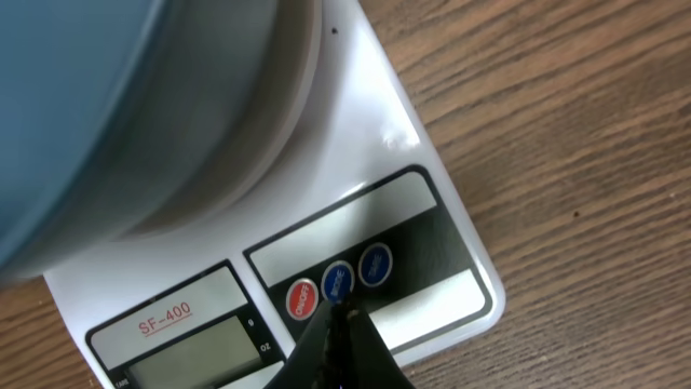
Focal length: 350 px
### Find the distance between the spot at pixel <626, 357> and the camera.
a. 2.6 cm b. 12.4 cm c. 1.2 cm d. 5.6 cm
b

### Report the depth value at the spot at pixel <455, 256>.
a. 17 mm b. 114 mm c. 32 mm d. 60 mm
b

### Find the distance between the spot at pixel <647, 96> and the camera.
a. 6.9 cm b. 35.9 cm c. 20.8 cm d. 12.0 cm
d

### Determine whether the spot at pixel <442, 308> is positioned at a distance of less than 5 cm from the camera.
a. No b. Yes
a

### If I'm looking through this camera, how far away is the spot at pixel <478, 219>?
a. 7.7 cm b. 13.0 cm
b

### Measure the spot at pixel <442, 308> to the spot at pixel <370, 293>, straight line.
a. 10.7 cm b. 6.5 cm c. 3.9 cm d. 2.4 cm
d

